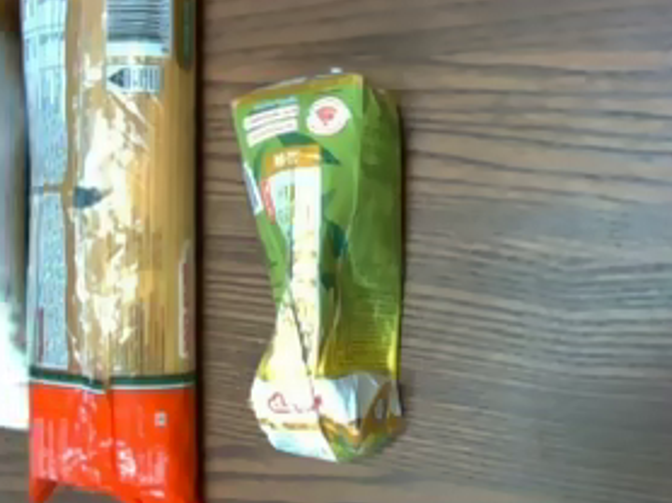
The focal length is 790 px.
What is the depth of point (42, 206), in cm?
33.1
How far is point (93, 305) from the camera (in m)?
0.32
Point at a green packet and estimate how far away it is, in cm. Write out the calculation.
Location: (317, 124)
Edges: (313, 77), (339, 461)
Apparent size = √((339 − 313)² + (461 − 77)²) = 385 px
True size ≈ 13.9 cm
Depth = focal length × true size / apparent size = 790 × 13.9 / 385 = 28.5 cm
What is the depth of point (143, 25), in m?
0.31
